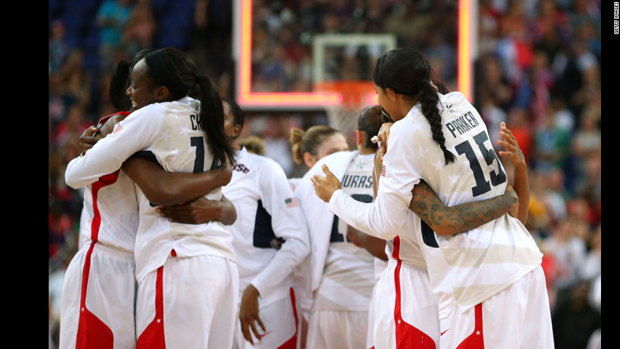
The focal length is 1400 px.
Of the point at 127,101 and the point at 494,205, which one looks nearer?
the point at 494,205

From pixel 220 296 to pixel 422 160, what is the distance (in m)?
1.31

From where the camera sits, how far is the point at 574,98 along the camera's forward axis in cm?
2361

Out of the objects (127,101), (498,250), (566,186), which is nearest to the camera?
(498,250)

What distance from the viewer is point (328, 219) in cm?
885

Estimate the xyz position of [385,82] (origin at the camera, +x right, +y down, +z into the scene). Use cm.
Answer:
(34, -41, 623)

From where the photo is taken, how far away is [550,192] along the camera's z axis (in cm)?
2136

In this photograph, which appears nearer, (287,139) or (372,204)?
(372,204)

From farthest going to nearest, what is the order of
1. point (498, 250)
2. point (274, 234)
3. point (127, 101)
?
point (274, 234), point (127, 101), point (498, 250)

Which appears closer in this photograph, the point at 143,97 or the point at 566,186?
the point at 143,97

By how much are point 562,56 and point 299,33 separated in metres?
4.57

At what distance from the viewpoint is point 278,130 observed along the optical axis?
2261cm

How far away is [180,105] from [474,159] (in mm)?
1466

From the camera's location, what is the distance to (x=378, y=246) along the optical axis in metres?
7.87

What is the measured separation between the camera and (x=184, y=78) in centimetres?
668

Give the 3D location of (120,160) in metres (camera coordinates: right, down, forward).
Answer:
(-0.84, -0.06, 6.22)

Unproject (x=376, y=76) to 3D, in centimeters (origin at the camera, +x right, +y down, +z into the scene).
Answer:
(30, -45, 634)

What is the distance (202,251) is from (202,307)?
0.29m

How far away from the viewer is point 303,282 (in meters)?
9.23

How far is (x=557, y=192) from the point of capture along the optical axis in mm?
21547

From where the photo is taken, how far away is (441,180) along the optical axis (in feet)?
19.4

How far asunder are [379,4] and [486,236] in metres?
18.0

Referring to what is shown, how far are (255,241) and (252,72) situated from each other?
558 inches
